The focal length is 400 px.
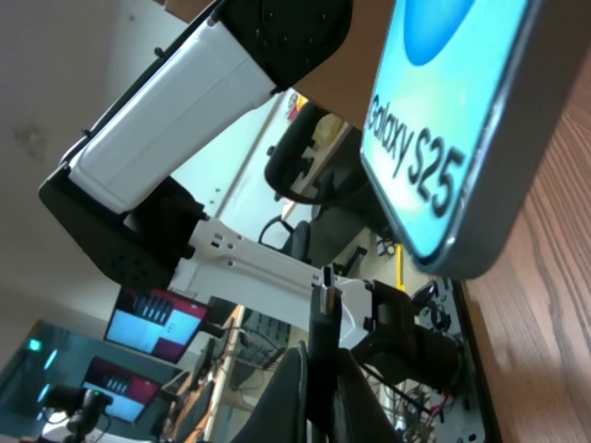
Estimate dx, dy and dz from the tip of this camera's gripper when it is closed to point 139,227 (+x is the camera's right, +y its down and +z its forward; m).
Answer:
(-0.135, -0.030, 0.245)

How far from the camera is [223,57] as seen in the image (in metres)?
0.233

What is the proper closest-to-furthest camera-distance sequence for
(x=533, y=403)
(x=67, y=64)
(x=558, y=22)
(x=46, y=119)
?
1. (x=558, y=22)
2. (x=533, y=403)
3. (x=67, y=64)
4. (x=46, y=119)

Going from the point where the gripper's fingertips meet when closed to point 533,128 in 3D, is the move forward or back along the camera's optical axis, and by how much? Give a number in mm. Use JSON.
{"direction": "back", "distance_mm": 56}

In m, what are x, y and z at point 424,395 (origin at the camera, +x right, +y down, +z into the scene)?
(0.156, 0.210, 0.471)

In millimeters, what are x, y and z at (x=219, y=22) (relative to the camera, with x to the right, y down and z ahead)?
(-41, -109, 221)

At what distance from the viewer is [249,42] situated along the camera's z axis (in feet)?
0.730

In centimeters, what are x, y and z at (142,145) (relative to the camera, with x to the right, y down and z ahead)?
(-10.6, -5.3, 28.4)

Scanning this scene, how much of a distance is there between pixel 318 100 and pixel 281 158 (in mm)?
509

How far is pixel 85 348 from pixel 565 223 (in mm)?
4211

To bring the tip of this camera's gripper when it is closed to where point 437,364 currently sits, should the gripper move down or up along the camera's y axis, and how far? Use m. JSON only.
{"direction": "down", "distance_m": 0.126}

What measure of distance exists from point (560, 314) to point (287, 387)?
0.420m

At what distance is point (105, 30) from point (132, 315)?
180.2 centimetres

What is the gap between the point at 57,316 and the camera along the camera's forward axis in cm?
377.4

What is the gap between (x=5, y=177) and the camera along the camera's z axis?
313.2 cm

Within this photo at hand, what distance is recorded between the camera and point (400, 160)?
0.216 ft

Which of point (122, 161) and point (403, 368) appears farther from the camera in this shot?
point (403, 368)

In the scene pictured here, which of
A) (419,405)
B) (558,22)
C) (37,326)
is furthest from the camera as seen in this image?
(37,326)

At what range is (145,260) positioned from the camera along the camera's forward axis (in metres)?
0.340

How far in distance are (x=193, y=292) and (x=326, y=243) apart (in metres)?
2.415

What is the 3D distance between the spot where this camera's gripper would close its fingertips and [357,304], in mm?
318

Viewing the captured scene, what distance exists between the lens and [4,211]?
3.287 metres

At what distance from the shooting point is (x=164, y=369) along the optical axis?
2.403 metres

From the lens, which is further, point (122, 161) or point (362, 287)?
point (362, 287)

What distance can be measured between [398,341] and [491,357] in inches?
5.26

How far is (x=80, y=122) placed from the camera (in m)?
2.854

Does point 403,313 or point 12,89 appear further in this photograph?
point 12,89
